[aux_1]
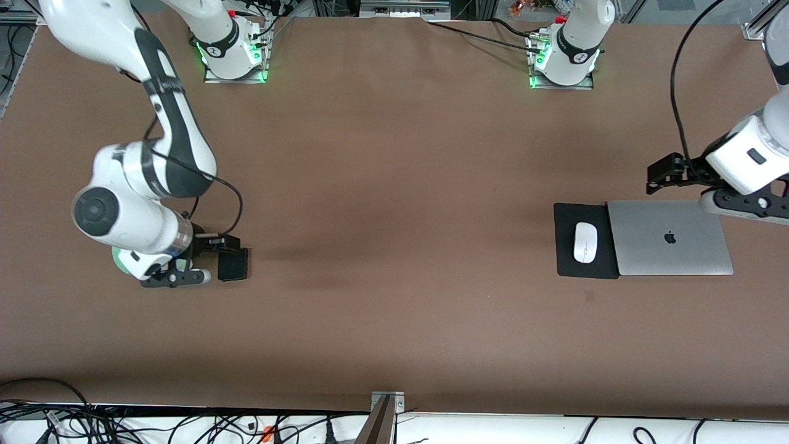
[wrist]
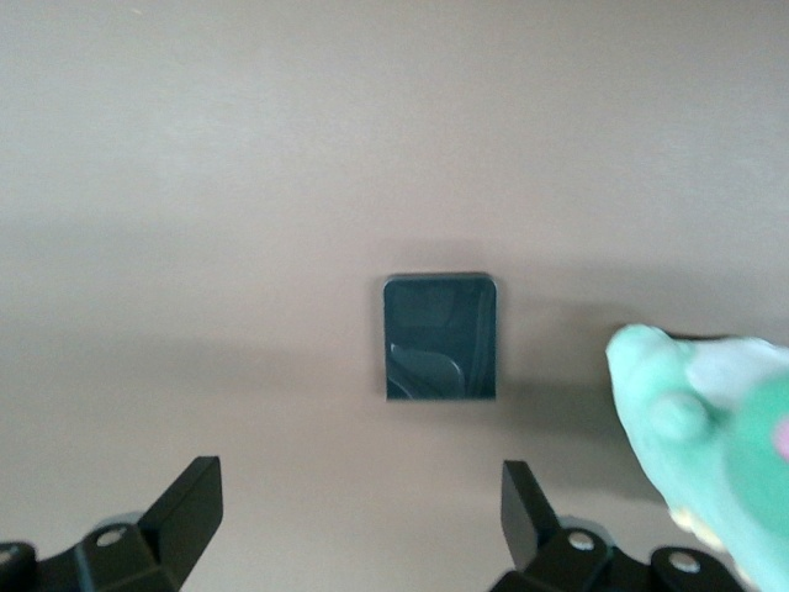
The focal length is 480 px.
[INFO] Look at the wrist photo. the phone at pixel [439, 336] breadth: 3.0 inches
